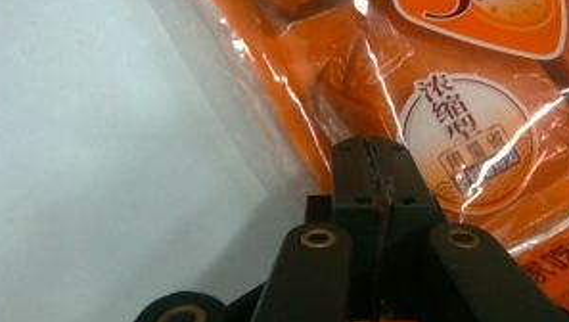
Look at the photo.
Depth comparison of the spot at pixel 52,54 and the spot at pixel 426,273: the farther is the spot at pixel 52,54.
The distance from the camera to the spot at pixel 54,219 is 120 mm.
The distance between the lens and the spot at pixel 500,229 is 96 mm.
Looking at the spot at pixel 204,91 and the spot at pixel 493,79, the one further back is the spot at pixel 204,91.
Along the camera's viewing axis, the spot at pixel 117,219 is 121 mm out.
